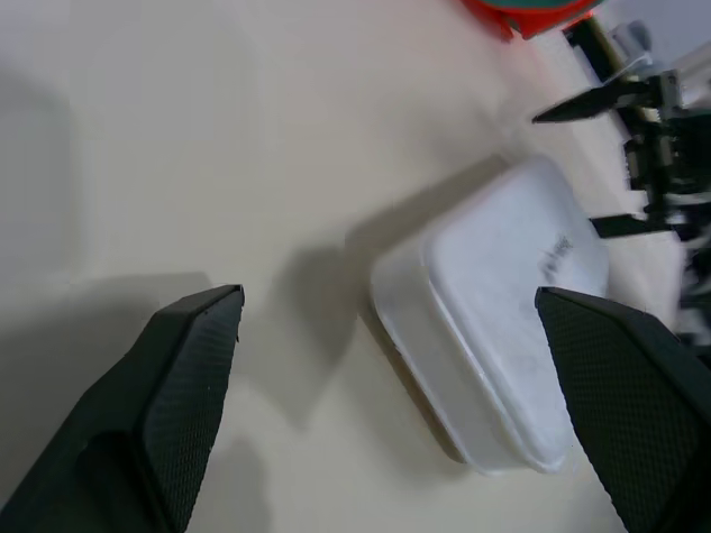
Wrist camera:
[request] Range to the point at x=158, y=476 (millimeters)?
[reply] 61 mm
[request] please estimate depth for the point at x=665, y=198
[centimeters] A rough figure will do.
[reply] 25 cm
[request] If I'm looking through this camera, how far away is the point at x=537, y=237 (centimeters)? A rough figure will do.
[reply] 19 cm
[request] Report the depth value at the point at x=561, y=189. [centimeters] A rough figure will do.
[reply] 23 cm
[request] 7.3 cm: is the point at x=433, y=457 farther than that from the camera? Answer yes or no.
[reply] yes
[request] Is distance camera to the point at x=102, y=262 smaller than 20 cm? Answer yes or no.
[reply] yes
